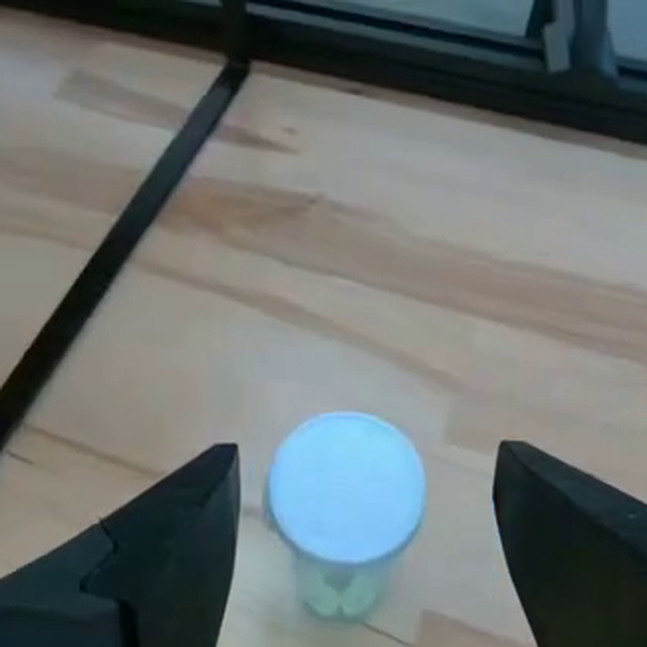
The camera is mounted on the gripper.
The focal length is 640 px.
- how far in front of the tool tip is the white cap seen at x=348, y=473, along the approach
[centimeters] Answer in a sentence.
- The axial distance from the jaws to the white cap seen at x=348, y=473 is 0.5 cm.
